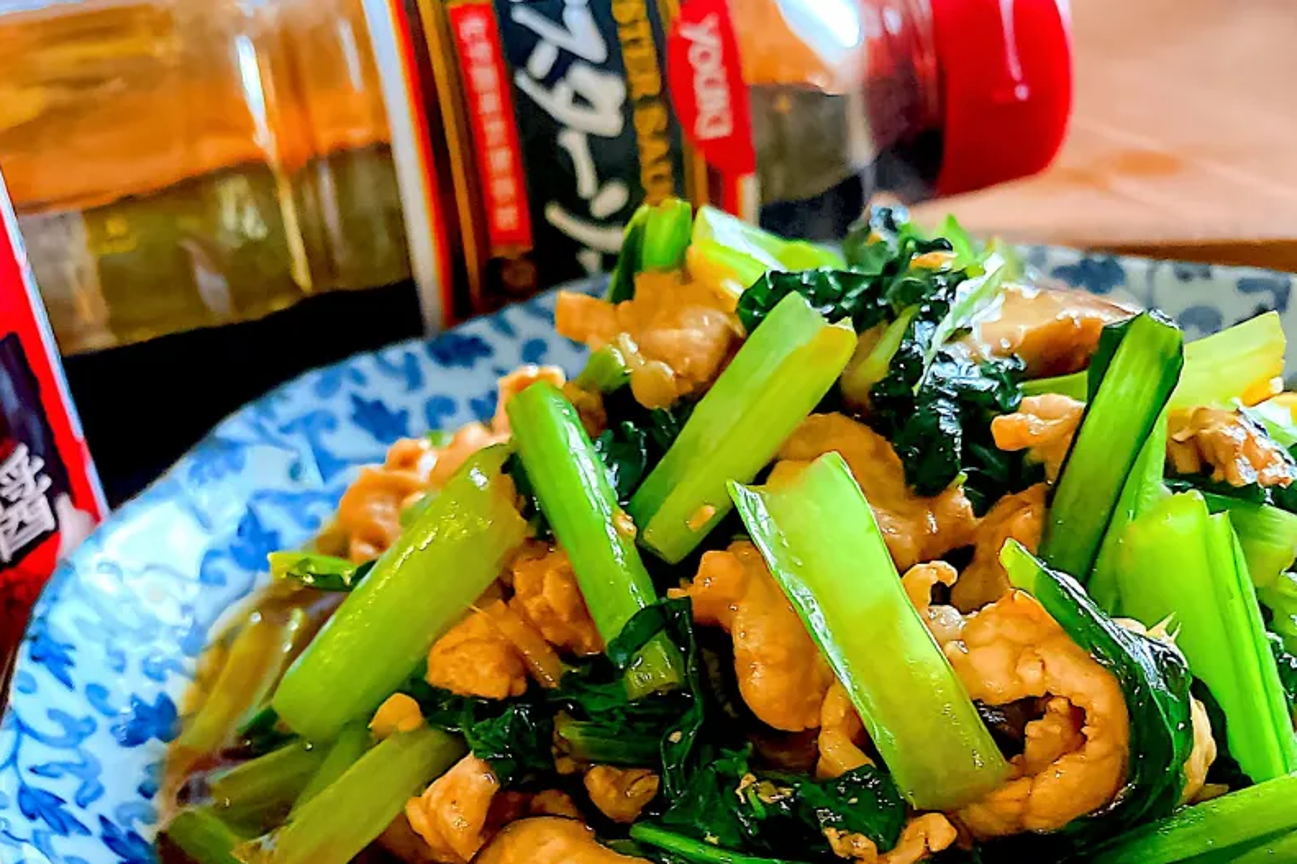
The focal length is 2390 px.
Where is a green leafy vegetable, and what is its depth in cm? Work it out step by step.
Position in the image: (873, 633)
Edges: (778, 469), (968, 800)
Span in pixels = sqrt((968 - 778)^2 + (800 - 469)^2) = 382 px
True span: about 4.4 cm
Distance = focal length * true span / span in pixels = 2390 * 4.4 / 382 = 27.5 cm
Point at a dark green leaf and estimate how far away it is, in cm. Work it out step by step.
Position in the image: (1142, 694)
Edges: (1023, 550), (1161, 815)
Span in pixels = sqrt((1161 - 1023)^2 + (815 - 550)^2) = 299 px
True span: about 3.3 cm
Distance = focal length * true span / span in pixels = 2390 * 3.3 / 299 = 26.4 cm
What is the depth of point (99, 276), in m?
0.40
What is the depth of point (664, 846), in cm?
28.3
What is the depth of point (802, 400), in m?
0.29
